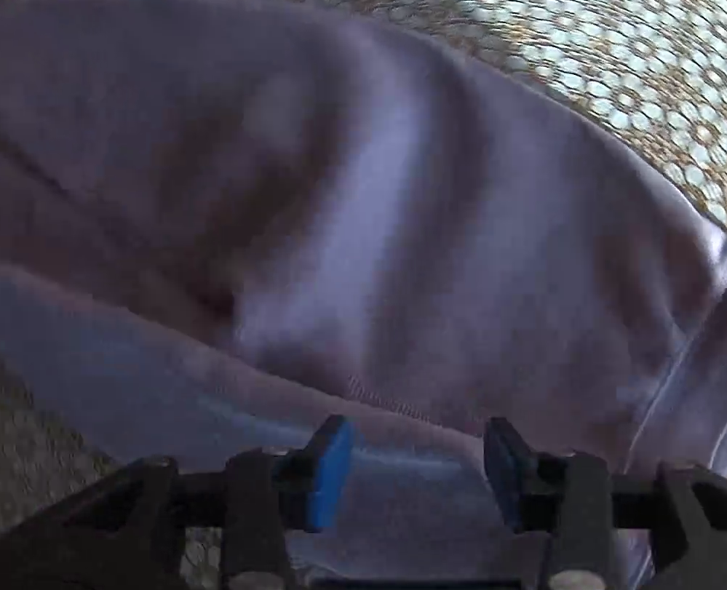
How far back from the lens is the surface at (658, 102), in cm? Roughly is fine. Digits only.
26
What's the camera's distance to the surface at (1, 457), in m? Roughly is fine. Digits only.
0.29
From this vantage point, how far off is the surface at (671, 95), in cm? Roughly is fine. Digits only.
26
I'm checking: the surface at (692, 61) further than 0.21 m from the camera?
yes
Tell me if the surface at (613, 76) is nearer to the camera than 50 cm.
yes
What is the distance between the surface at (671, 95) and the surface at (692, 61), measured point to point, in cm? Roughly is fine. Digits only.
4
